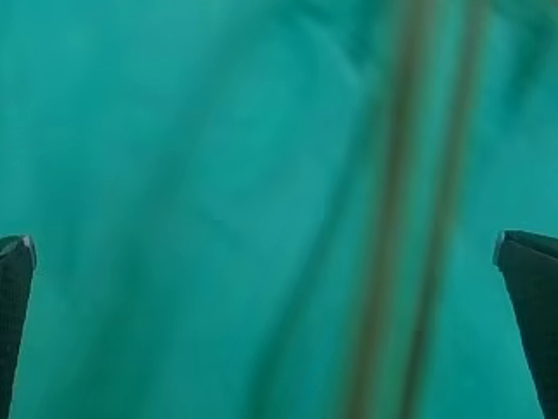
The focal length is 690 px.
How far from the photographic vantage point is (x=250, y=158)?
0.199 m

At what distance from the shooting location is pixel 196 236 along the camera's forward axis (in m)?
0.183

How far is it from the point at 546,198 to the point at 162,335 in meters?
0.133

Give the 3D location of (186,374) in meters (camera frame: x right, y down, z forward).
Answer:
(-0.022, 0.039, 0.163)

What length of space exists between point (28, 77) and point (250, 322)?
0.100 meters

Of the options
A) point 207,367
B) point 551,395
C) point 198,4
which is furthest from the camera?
point 198,4

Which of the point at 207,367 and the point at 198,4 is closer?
the point at 207,367

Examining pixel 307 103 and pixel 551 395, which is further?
pixel 307 103

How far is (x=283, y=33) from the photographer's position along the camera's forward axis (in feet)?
0.752

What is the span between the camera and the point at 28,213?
17.5cm

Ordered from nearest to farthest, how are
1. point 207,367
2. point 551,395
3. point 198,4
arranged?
point 551,395 < point 207,367 < point 198,4

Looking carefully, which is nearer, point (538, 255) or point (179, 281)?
point (538, 255)

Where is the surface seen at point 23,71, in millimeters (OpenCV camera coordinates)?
(-77, -42, 199)

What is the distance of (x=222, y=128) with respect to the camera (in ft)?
0.659

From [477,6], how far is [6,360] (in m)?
0.239

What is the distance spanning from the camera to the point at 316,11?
0.244 m

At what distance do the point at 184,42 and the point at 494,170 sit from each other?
0.109 metres

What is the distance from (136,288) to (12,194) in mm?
43

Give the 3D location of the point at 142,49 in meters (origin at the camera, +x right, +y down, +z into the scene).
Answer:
(-0.043, -0.051, 0.210)

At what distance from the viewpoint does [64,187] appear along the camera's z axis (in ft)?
0.595

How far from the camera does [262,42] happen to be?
223 millimetres

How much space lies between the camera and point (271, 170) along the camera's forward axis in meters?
0.198
